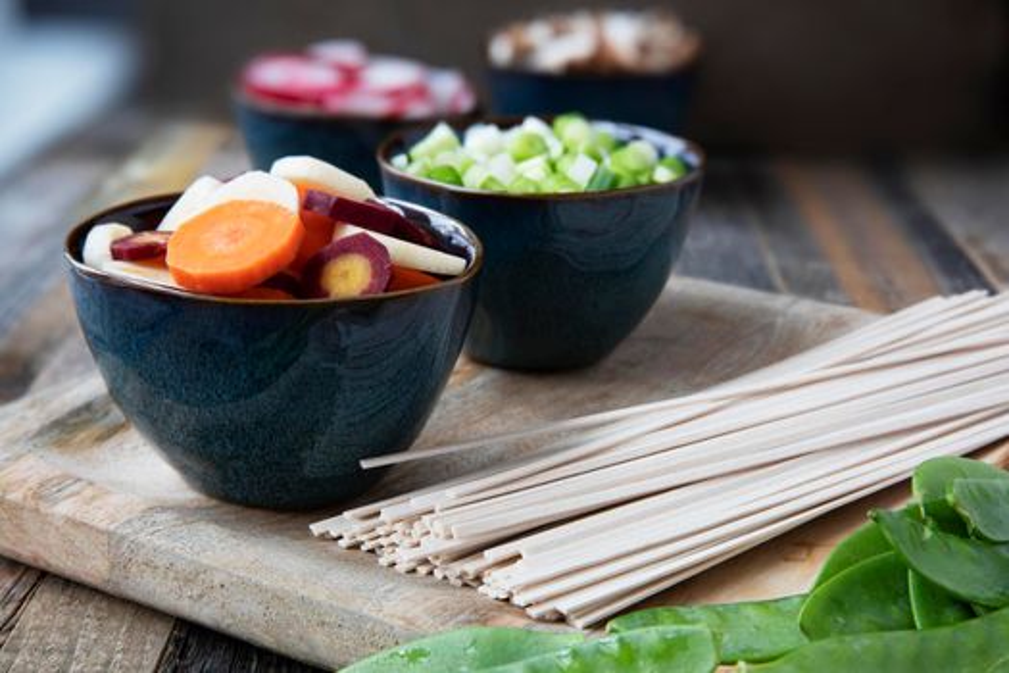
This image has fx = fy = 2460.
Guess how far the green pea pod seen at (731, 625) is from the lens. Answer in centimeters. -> Around 63.7 centimeters
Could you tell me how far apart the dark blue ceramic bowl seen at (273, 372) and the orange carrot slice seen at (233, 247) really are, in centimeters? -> Around 3.6 centimeters
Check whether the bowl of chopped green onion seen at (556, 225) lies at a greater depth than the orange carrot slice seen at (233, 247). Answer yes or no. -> Yes
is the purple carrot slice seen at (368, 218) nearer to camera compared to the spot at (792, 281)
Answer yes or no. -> Yes
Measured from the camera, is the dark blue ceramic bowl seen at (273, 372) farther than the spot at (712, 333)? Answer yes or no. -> No
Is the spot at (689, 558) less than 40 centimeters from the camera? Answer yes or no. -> No
